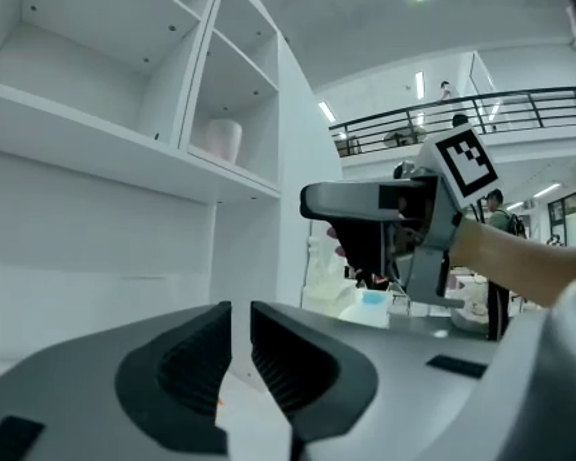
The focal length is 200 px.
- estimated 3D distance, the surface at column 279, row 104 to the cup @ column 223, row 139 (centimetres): 24.2
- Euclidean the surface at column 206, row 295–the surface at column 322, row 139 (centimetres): 163.4
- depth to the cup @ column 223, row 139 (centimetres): 36.4
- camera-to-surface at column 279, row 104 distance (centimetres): 50.1
